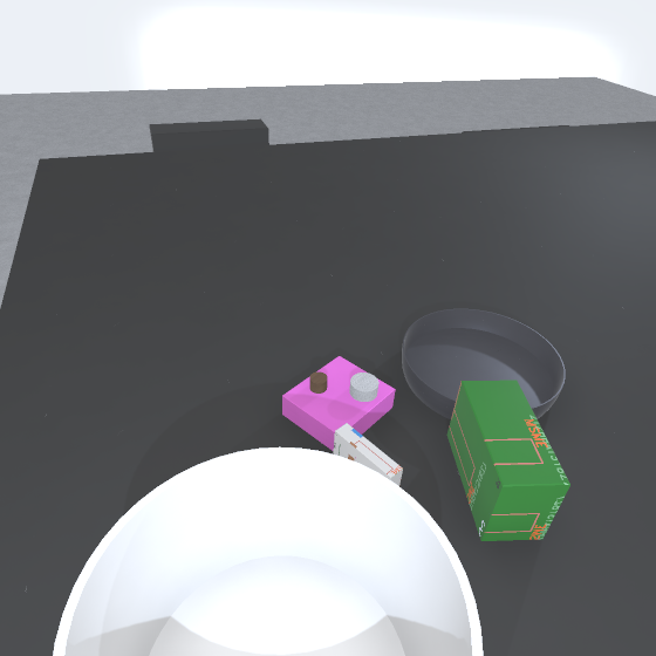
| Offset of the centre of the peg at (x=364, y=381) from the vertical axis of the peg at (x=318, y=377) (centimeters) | 3.9 cm |
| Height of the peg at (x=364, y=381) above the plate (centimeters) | 1.2 cm |
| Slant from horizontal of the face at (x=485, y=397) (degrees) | 0 deg |
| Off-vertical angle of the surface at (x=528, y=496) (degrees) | 0 deg |
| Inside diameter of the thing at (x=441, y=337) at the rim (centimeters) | 14.7 cm |
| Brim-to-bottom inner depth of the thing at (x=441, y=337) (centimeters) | 2.2 cm |
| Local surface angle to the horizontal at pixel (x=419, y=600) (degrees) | 80 deg |
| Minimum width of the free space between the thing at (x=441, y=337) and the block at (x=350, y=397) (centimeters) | 2.4 cm |
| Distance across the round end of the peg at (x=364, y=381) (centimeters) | 2.4 cm |
